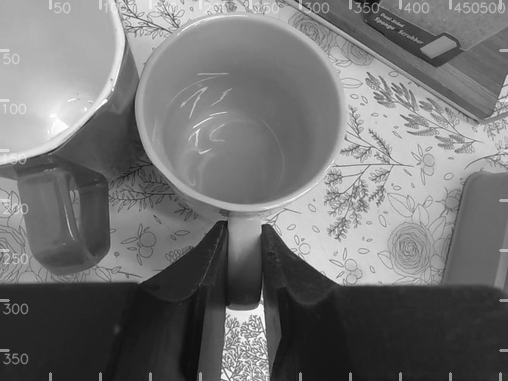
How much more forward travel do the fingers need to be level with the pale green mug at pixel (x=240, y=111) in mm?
Still 67 mm.

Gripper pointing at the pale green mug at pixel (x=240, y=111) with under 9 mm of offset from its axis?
No.

